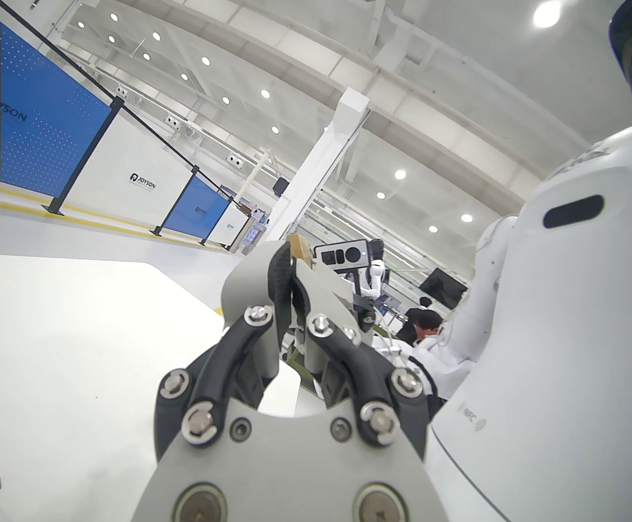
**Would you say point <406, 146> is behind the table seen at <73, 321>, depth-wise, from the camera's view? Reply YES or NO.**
YES

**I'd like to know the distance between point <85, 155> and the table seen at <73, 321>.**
7.8 feet

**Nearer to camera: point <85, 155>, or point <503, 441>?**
Point <503, 441>

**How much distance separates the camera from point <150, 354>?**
1.3 feet

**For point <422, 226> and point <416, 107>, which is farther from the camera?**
Point <422, 226>

